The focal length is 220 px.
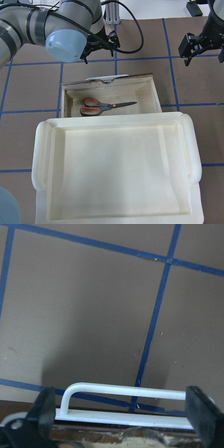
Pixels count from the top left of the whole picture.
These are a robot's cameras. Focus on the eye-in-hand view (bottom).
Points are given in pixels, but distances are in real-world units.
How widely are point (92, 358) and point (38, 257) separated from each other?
0.579 feet

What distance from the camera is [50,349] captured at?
1.124ft

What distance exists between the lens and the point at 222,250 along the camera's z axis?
0.349 metres

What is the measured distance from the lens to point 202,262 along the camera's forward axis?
0.349m

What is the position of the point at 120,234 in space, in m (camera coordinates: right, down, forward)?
(0.014, -0.155, 0.333)

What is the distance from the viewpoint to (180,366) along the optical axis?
36.4cm

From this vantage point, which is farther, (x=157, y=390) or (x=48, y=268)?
(x=48, y=268)

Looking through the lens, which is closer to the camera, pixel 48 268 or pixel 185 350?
pixel 48 268

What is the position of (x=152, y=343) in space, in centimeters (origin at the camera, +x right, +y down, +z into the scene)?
(6.6, 1.2, 35.6)

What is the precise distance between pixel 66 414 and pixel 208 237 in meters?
0.330

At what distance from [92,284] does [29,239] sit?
0.115 meters

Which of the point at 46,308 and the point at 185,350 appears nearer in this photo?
the point at 46,308

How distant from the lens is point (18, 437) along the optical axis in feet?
0.287

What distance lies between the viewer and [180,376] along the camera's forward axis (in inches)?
14.39

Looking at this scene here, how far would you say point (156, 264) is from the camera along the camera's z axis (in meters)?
0.343

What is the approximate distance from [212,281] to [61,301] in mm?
242

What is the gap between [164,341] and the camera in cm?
35.7
